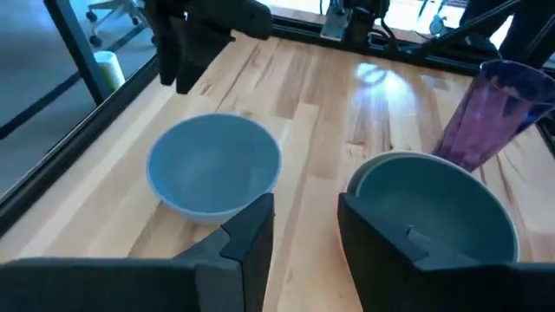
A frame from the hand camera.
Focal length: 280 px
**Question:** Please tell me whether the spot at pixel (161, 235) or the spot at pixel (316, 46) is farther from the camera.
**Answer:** the spot at pixel (316, 46)

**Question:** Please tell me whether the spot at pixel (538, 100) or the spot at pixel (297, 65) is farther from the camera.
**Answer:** the spot at pixel (297, 65)

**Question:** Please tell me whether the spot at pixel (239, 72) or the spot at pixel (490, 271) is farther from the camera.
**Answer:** the spot at pixel (239, 72)

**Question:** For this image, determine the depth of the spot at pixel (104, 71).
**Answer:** approx. 140.6 cm

